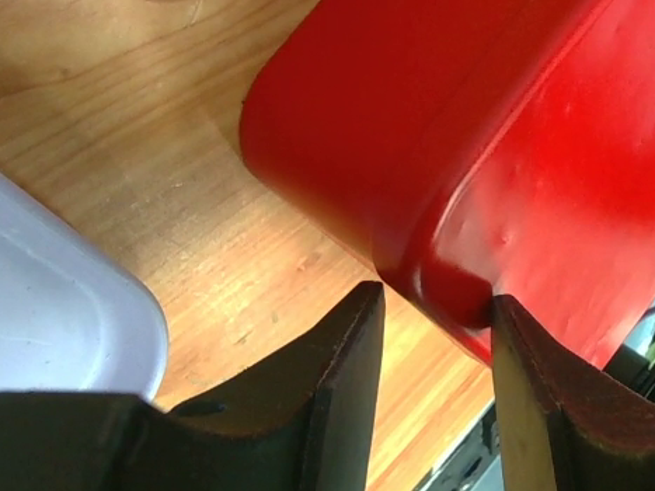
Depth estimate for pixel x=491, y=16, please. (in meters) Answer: Maybe 0.114 m.
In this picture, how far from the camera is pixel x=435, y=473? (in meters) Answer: That's 0.419 m.
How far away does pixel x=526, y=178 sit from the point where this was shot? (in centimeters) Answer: Maybe 12.0 cm.
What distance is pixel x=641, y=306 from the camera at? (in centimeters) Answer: About 22.5 cm from the camera.
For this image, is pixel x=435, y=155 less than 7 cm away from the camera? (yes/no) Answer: no
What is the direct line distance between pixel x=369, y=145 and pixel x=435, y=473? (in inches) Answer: They're about 14.0 in apart.
